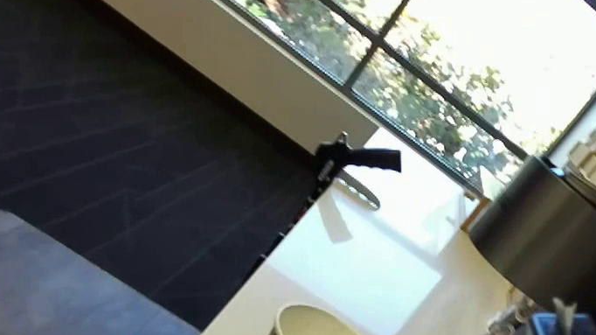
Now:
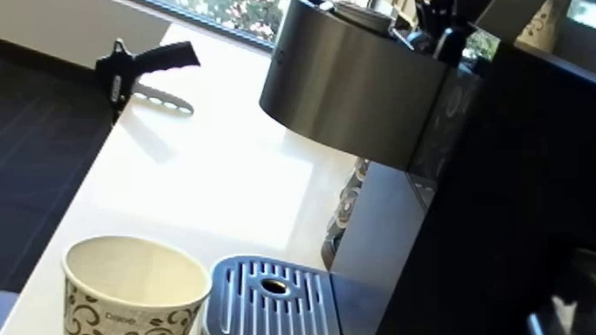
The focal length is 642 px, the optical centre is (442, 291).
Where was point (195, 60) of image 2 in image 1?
[398, 167]
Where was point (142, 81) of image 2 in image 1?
[347, 170]
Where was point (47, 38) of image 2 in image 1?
[266, 104]
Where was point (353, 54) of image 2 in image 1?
[567, 218]
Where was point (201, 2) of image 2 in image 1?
[394, 108]
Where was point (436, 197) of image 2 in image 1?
out of view
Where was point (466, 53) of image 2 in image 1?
out of view
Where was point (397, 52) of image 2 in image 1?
out of view
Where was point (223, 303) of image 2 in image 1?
out of view
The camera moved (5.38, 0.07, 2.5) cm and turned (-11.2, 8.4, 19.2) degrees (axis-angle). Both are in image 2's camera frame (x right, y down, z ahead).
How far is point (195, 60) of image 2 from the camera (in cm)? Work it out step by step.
Match in image 1: (398, 167)
Lens distortion: small
With the camera's turn undone = (398, 167) rotated by (11.2, -8.4, -19.2) degrees = (234, 67)
Disparity in x = 234 − 195 = 39 px
Pixels from centre = 234 − 442 = -208 px
Depth = (focal length × move right − pixels from centre × move ahead) / disparity = (642 × 5.38 − (-208) × 2.5) / 39 = (3453.96 − (-520)) / 39 = 3973.96 / 39 = 101.9 cm
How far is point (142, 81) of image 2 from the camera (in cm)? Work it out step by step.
Match in image 1: (347, 170)
Lens distortion: small
With the camera's turn undone = (347, 170) rotated by (11.2, -8.4, -19.2) degrees = (181, 87)
Disparity in x = 181 − 142 = 39 px
Pixels from centre = 181 − 442 = -261 px
Depth = (focal length × move right − pixels from centre × move ahead) / disparity = (642 × 5.38 − (-261) × 2.5) / 39 = (3453.96 − (-652.5)) / 39 = 4106.46 / 39 = 105.3 cm
